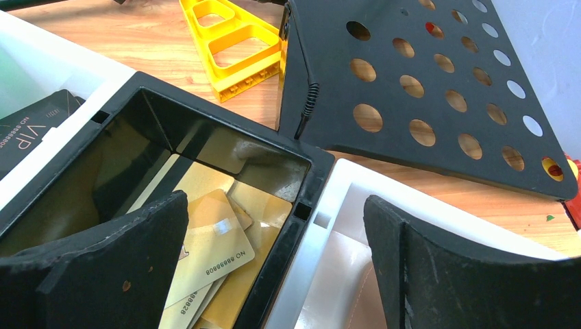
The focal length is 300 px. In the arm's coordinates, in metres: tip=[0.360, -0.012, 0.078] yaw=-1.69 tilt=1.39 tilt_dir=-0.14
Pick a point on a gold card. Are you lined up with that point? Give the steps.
Gold card: at (218, 250)
Spot straight below the gripper: (272, 227)
Offset right in the image ≈ -0.032 m
Offset up in the image ≈ -0.017 m
Image right, in the arm's axes = (cos(yaw), sin(yaw)) = (cos(-1.69), sin(-1.69)) = (-0.119, -0.993)
Image up, in the arm's axes = (-sin(yaw), cos(yaw)) = (0.993, -0.119)
Move = offset right × image right + offset up × image up = -0.032 × (-0.119, -0.993) + (-0.017) × (0.993, -0.119) = (-0.013, 0.034) m
New position = tip + move = (0.360, -0.012) + (-0.013, 0.034) = (0.347, 0.022) m
Length of the move = √((-0.013)² + 0.034²) = 0.036 m
Lined up (within 0.02 m)? 0.036 ≥ 0.02, so no
